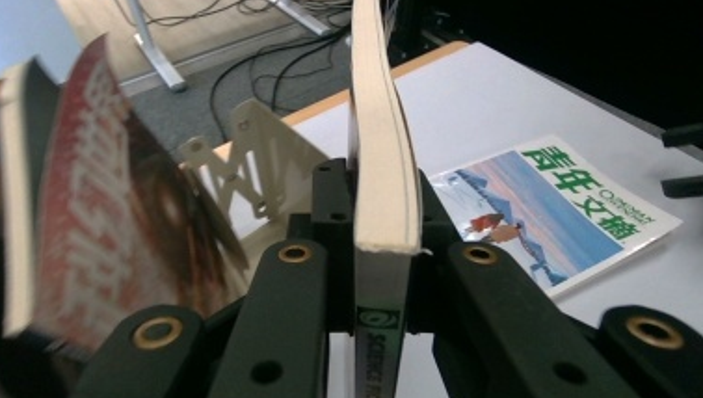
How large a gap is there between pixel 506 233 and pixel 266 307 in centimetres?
43.0

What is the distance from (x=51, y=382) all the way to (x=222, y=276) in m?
0.156

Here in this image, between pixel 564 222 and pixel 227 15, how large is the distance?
2138 millimetres

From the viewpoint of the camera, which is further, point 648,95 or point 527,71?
point 648,95

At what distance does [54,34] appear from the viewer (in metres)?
1.455

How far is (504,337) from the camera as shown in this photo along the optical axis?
0.056 metres

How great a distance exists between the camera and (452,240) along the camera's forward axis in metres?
0.085

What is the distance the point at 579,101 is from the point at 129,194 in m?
0.653

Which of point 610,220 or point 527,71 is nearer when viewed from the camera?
point 610,220

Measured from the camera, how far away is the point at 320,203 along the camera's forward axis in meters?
0.091

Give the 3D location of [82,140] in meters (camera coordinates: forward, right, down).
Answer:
(0.206, -0.141, -0.031)

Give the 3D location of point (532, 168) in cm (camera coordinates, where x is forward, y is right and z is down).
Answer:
(51.6, 22.8, -3.9)

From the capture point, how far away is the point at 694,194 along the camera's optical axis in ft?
1.469

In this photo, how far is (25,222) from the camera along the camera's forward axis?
5.80 inches

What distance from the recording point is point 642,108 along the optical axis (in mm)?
1268

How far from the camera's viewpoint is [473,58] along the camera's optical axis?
70.9 centimetres

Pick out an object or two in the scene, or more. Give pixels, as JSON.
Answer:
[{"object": "white bookend", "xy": [252, 162]}]
